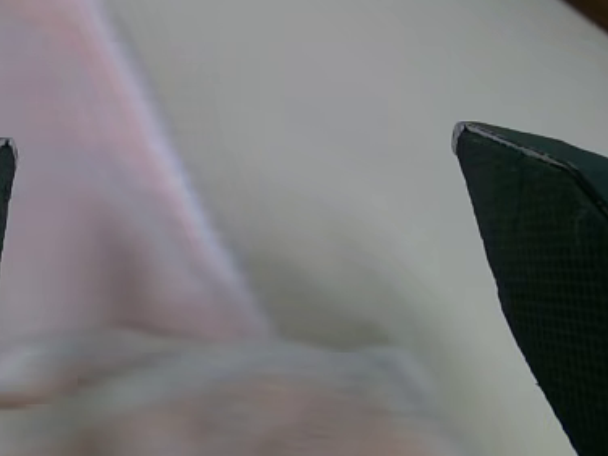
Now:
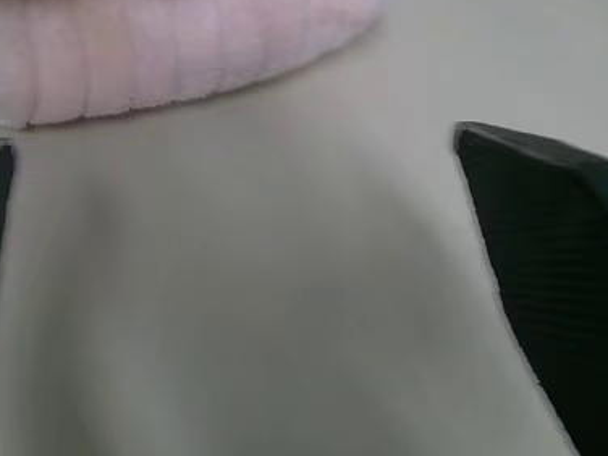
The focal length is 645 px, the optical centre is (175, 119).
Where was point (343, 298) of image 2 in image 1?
out of view
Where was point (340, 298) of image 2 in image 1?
out of view
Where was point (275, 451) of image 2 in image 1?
out of view
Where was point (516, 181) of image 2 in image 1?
on the gripper
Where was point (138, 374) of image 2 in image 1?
out of view
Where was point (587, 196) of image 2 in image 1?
on the gripper
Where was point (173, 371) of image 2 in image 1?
out of view
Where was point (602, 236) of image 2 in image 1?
on the gripper
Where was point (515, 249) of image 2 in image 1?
on the gripper
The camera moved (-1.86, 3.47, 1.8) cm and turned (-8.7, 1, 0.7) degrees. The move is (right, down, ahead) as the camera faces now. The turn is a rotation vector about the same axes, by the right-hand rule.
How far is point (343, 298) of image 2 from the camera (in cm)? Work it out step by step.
Match in image 1: out of view, so can't triangulate
Depth ≈ 14.1 cm
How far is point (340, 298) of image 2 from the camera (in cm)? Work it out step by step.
Match in image 1: out of view, so can't triangulate
Depth ≈ 14.1 cm
